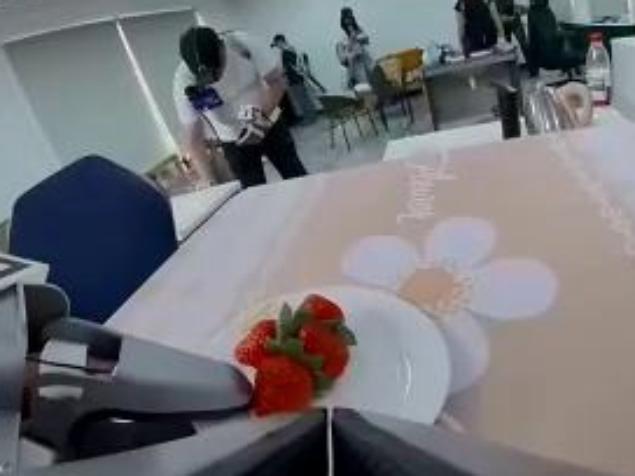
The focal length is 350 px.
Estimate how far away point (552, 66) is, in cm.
321.1
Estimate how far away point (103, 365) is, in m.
0.140
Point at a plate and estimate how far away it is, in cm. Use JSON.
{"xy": [398, 374], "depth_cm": 19.9}
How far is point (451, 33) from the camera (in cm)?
423.5
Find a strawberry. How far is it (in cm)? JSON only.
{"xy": [283, 383], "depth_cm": 17.3}
